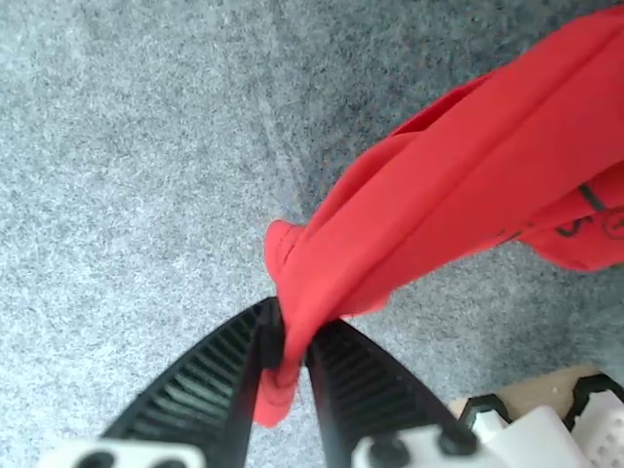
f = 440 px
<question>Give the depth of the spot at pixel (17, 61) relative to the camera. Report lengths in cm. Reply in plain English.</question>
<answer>From where the picture was taken, the spot at pixel (17, 61) is about 18.9 cm away.</answer>
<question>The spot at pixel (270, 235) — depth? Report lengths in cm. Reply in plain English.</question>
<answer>The spot at pixel (270, 235) has a depth from the camera of 19.9 cm.</answer>
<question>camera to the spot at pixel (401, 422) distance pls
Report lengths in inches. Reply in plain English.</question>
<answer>From the viewpoint of this photo, the spot at pixel (401, 422) is 3.3 in away.</answer>
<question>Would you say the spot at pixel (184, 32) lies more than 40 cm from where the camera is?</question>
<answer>no</answer>
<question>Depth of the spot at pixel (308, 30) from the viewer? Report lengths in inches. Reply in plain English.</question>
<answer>In camera coordinates, the spot at pixel (308, 30) has a depth of 7.0 in.</answer>
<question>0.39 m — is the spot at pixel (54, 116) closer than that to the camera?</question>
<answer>yes</answer>
